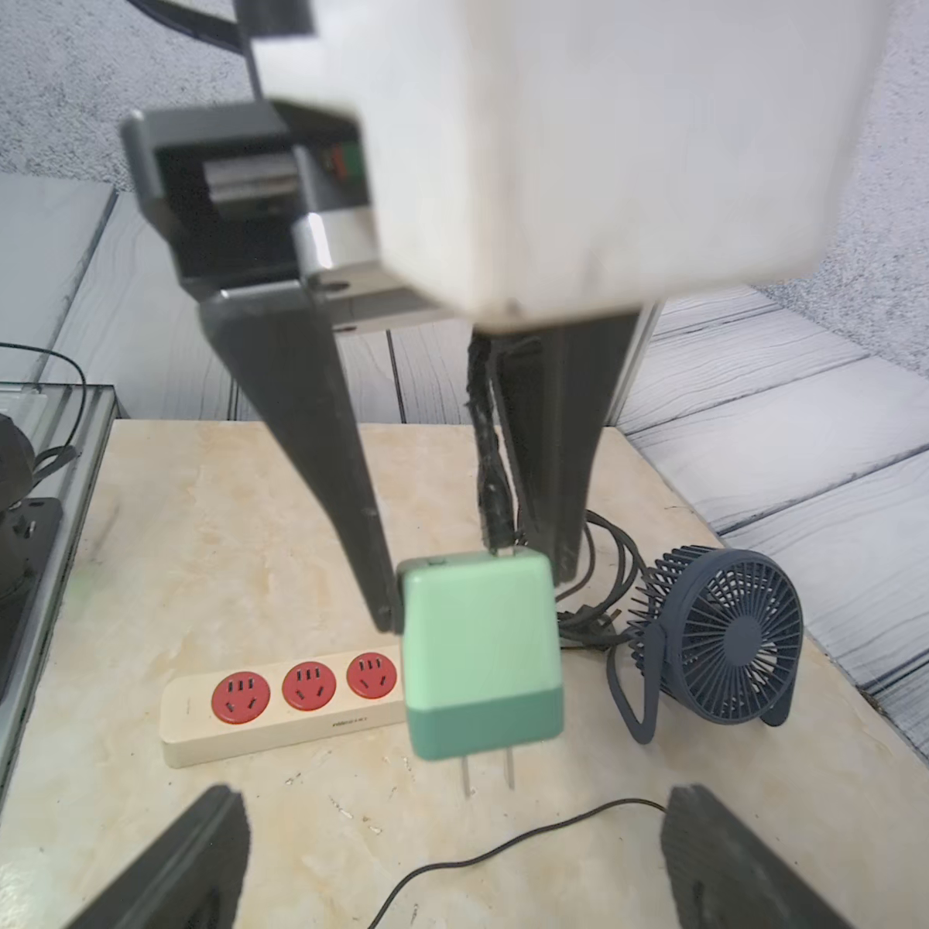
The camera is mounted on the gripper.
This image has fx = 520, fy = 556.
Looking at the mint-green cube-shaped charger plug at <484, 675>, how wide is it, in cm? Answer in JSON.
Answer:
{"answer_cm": 3.9}
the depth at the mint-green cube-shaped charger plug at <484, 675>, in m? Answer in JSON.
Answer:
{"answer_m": 0.130}
